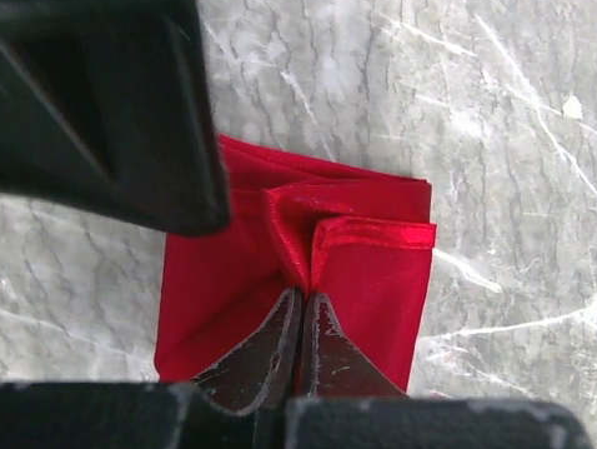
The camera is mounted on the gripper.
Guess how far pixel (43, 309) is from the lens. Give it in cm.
Its depth is about 16.8 centimetres.
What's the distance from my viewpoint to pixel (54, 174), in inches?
3.7 inches, roughly.
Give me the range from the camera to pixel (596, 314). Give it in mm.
It's about 203 millimetres away.
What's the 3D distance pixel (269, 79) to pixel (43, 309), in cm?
Around 11.1 centimetres.
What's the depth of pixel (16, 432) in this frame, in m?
Approximately 0.033 metres.
